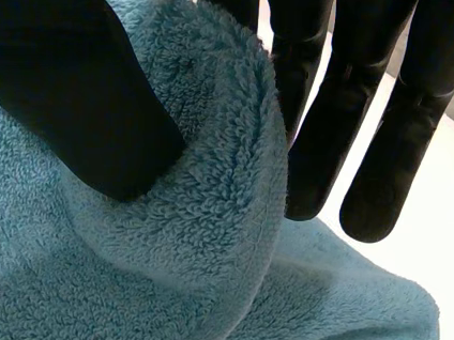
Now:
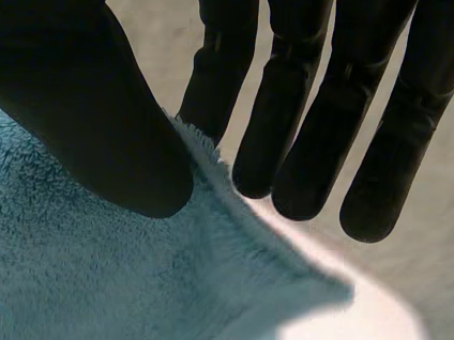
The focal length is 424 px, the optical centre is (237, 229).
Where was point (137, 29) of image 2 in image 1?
out of view
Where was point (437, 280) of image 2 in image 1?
out of view
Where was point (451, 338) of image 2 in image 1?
out of view
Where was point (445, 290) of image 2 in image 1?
out of view
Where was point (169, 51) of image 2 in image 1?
out of view
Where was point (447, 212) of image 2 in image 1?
out of view
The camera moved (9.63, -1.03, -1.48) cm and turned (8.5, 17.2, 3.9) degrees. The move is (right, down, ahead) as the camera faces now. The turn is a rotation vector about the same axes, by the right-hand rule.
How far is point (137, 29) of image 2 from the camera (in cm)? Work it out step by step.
Match in image 1: out of view, so can't triangulate
Estimated depth ≈ 65.0 cm
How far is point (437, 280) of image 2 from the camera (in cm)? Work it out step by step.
Match in image 1: out of view, so can't triangulate
Estimated depth ≈ 66.0 cm
